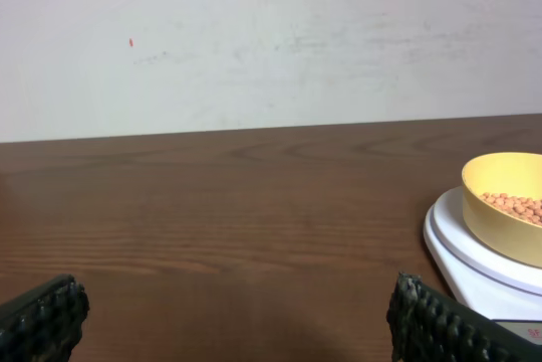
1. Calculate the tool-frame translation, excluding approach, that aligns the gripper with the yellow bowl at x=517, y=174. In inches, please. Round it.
10 in right, 2 in down.
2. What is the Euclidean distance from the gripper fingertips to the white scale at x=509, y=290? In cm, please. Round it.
26 cm.
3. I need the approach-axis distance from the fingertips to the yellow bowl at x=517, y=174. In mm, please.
206 mm.
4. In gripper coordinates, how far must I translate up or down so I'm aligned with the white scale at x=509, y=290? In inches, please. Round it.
4 in down.
